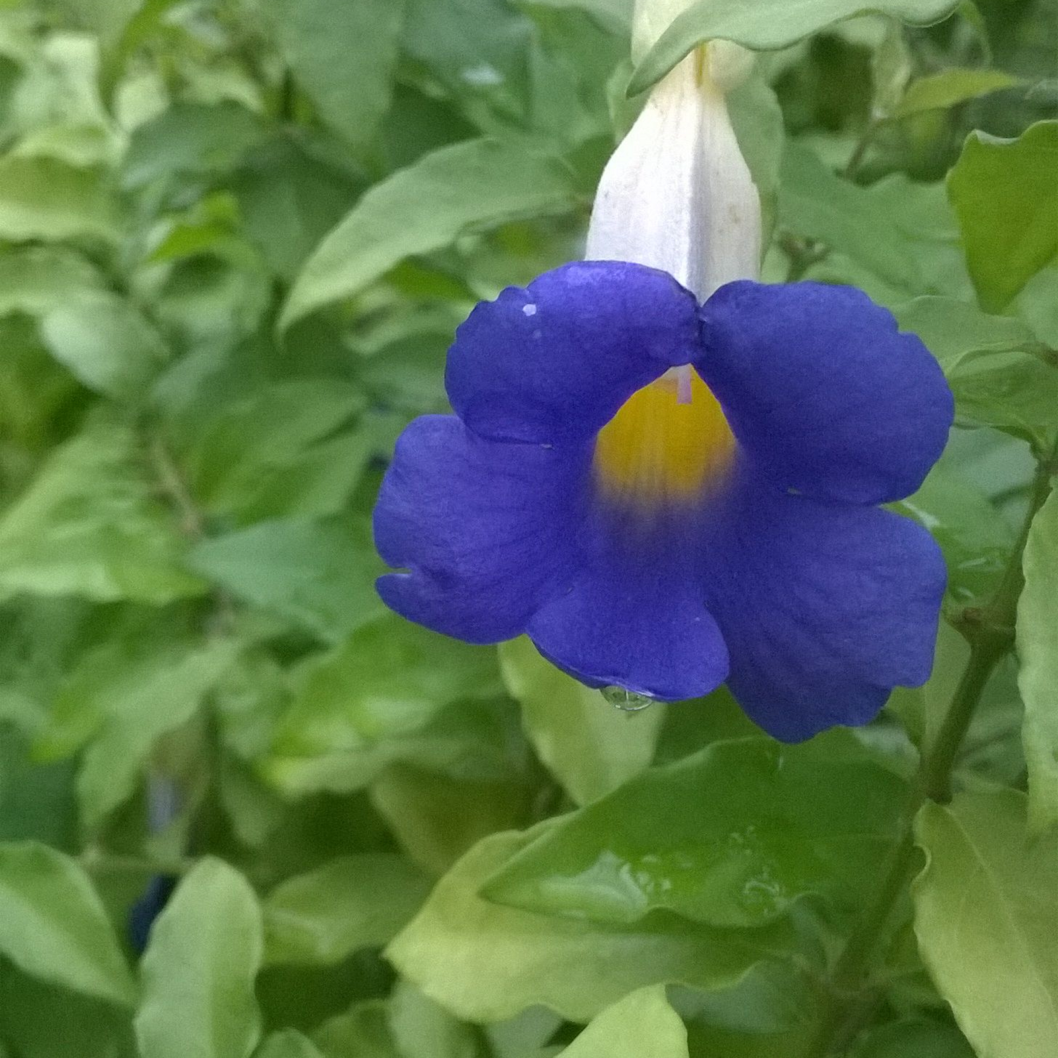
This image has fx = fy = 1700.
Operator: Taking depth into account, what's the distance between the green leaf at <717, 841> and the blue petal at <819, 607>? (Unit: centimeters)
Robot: 3.1 centimeters
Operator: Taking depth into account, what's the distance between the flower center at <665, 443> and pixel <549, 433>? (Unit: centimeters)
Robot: 1.6 centimeters
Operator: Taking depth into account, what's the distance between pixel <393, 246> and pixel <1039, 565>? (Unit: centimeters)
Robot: 6.6 centimeters
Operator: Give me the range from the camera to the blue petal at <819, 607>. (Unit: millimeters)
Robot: 117 millimeters
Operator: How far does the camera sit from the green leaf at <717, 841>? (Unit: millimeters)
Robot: 141 millimeters
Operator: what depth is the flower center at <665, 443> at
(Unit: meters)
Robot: 0.134 meters
